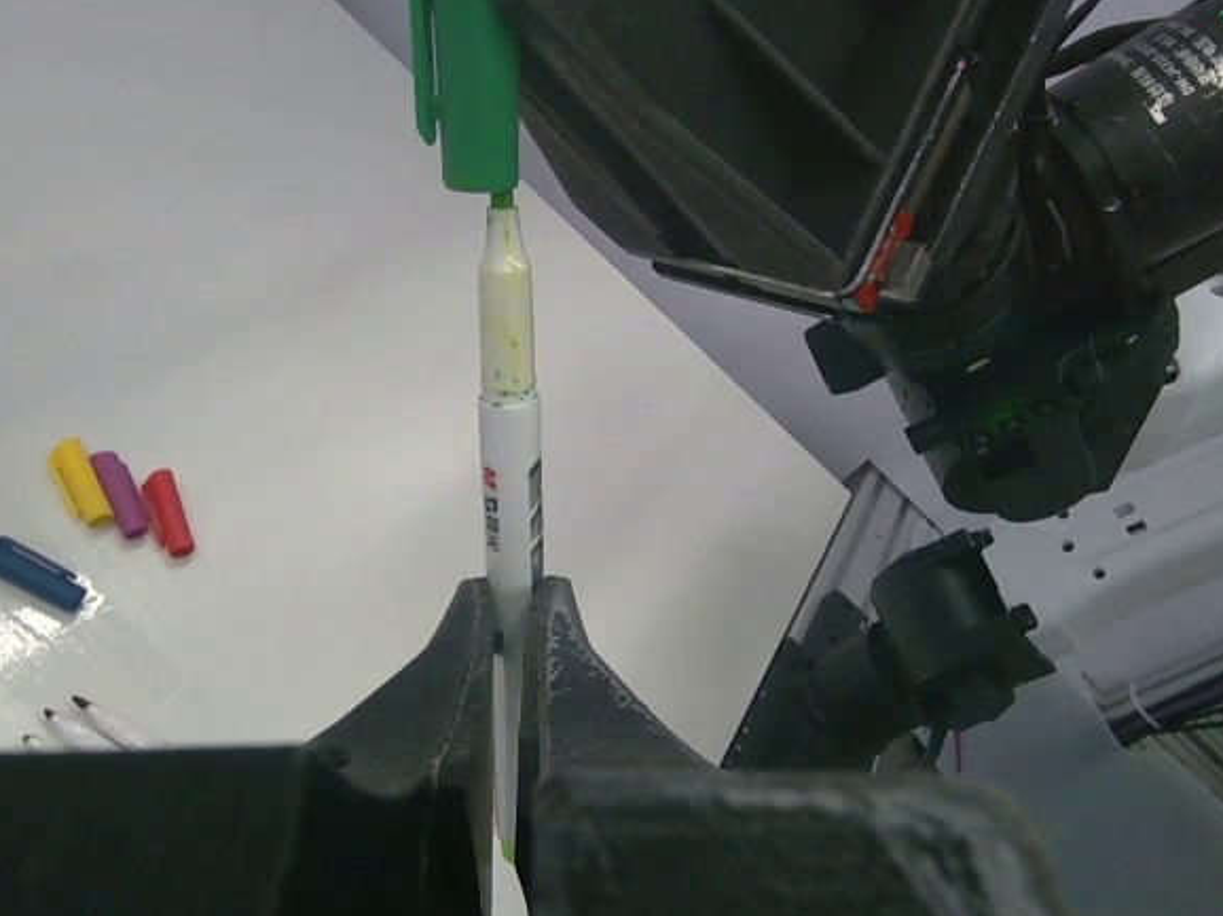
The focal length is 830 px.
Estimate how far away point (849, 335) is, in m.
0.280
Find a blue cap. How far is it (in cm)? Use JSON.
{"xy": [1, 557], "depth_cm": 31.4}
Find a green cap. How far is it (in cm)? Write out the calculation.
Pixel: (466, 85)
Endpoints: (413, 69), (517, 64)
Size in the image = √((517 - 413)² + (69 - 64)²) = 104 px
Physical size ≈ 1.4 cm
Distance = focal length · physical size / size in the image = 830 · 1.4 / 104 = 11.2 cm
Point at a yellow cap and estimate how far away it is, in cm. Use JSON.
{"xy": [72, 470], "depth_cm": 35.1}
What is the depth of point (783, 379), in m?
0.753
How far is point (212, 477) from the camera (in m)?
0.395
